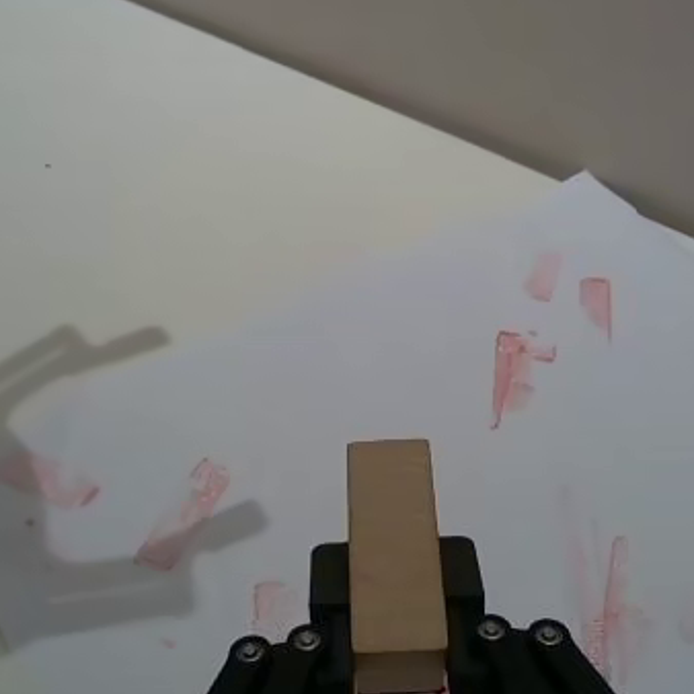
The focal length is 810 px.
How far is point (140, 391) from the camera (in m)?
0.276
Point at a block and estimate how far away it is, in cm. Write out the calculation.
Pixel: (399, 608)
Edges: (385, 440), (403, 692)
Apparent span = sqrt((403 - 385)^2 + (692 - 440)^2) = 253 px
Real span ≈ 5.0 cm
Depth = focal length * real span / apparent span = 810 * 5.0 / 253 = 16.0 cm
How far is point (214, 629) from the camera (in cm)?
22.5
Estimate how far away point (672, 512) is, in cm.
26.2
